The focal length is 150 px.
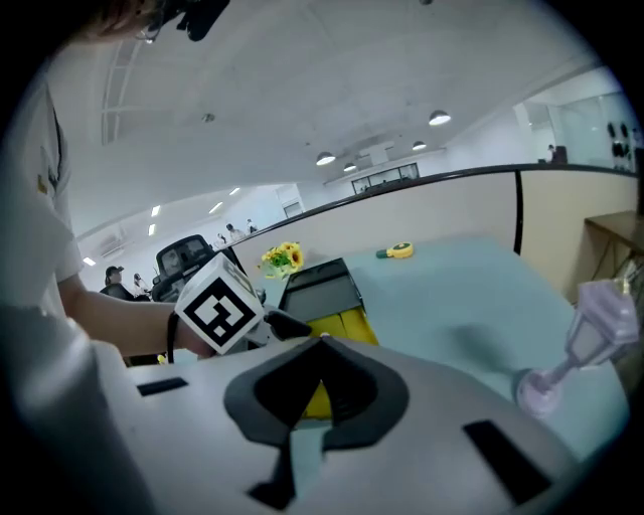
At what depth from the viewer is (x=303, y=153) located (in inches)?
185.42

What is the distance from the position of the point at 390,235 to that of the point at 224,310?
709 mm

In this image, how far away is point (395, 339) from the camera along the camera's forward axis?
266 mm

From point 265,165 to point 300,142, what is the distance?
4.536ft

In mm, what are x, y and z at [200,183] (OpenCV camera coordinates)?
(-2545, -1559, 2476)

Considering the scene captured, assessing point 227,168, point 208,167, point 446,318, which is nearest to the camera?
point 446,318

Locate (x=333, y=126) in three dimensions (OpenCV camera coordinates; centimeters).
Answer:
(31.8, -396.9, 371.6)

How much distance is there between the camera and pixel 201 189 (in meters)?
2.54

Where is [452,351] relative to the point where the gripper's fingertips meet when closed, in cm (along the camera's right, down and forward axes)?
(23.1, 10.9, 8.4)

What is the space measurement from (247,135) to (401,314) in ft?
15.03

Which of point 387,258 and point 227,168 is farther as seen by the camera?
point 227,168

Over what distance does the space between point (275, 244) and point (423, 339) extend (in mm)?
926

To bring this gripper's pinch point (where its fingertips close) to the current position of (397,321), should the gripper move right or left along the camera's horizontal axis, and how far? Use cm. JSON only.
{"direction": "right", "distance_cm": 17.4}

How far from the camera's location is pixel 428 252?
515 millimetres

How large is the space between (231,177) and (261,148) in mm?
1202

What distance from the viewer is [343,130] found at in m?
4.04

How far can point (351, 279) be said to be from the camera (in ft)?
1.33

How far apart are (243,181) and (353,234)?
3875mm

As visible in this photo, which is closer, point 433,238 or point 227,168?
point 433,238

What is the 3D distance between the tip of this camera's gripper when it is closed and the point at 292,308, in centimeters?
30.2

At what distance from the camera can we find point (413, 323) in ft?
0.93

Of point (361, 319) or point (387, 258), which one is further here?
point (387, 258)

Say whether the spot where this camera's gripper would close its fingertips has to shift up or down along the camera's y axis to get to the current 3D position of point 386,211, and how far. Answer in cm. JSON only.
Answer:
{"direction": "up", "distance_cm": 26.2}

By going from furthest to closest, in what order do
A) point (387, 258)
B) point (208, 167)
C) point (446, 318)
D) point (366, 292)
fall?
1. point (208, 167)
2. point (387, 258)
3. point (366, 292)
4. point (446, 318)

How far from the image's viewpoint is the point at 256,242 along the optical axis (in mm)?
1037

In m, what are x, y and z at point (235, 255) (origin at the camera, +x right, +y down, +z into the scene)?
(-0.748, -0.020, 1.204)

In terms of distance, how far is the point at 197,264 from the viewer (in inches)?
26.97
